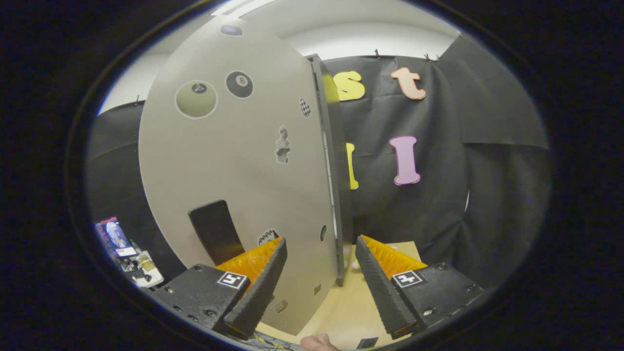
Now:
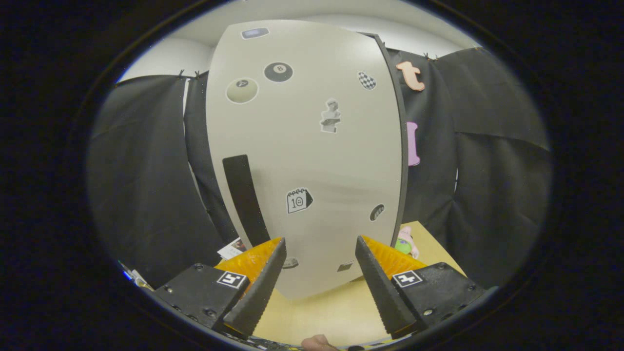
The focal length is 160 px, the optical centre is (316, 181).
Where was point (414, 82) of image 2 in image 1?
[413, 90]
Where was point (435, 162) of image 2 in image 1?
[442, 178]
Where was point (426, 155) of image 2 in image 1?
[431, 171]
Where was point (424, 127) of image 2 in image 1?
[426, 140]
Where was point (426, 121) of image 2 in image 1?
[429, 133]
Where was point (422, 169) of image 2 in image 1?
[427, 187]
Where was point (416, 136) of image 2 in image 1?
[415, 151]
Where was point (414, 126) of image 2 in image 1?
[412, 140]
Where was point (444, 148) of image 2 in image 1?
[451, 162]
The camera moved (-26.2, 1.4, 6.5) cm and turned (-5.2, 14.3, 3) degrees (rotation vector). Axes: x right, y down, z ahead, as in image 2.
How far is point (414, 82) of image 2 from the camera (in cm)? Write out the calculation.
Match in image 1: (413, 90)
Lens distortion: too large to triangulate
Estimated depth ≈ 70.7 cm
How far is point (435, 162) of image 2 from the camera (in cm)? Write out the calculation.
Match in image 1: (442, 178)
Lens distortion: too large to triangulate
Estimated depth ≈ 87.4 cm
